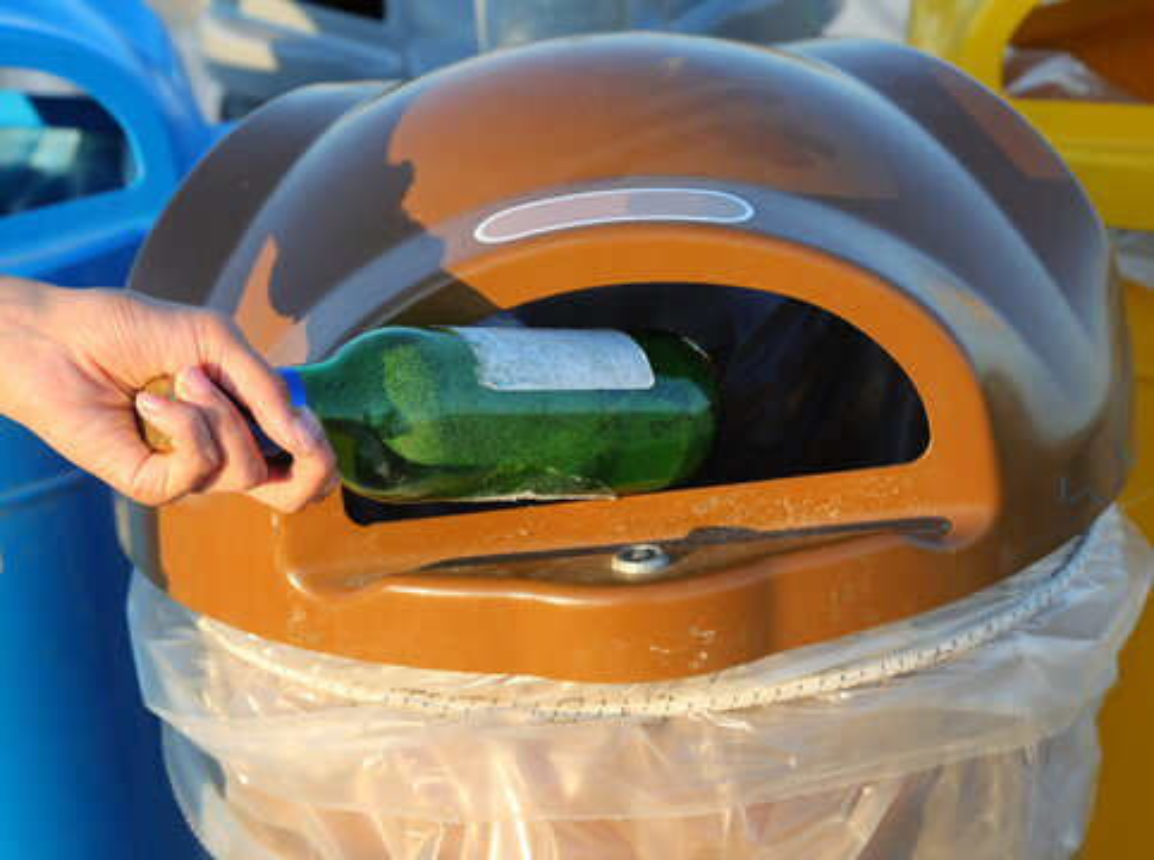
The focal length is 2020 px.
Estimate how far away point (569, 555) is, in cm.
84.1
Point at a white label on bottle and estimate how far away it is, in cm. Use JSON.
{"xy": [557, 359], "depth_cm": 79.5}
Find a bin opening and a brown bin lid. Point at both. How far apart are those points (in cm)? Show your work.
Bin opening: at (760, 381), depth ≈ 104.2 cm
Brown bin lid: at (732, 213), depth ≈ 82.3 cm
Difference across the image ≈ 7.0 cm
Depth difference = 104.2 - 82.3 = 21.9 cm
Distance = √(difference across the image² + depth difference²) = √(7.0² + 21.9²) = 23.0 cm
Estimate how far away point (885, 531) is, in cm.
83.9
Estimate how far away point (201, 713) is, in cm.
88.9
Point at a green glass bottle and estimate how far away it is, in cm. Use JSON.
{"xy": [510, 414], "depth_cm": 78.8}
